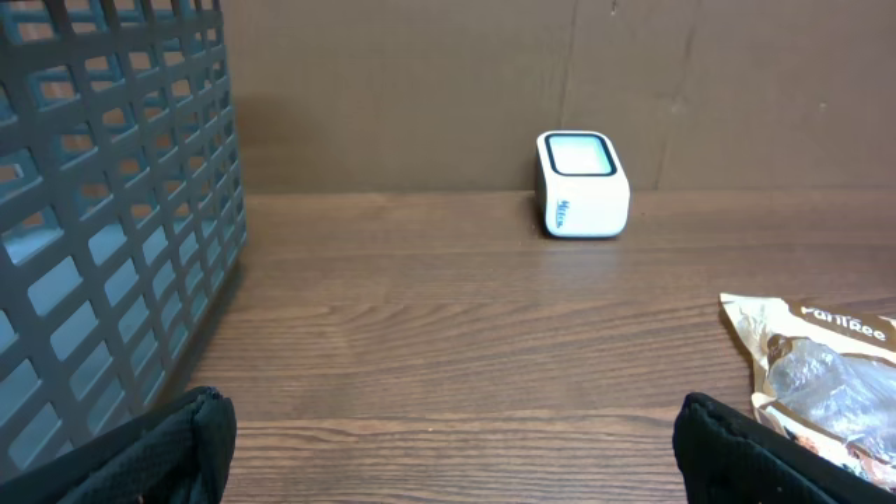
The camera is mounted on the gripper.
how much to nudge the hand left or right for the snack bag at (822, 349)
(Unit: centimetres)
right 24.5

Give the along-axis distance from the fingertip plane to the snack bag. (Unit: centimetres)
16.7

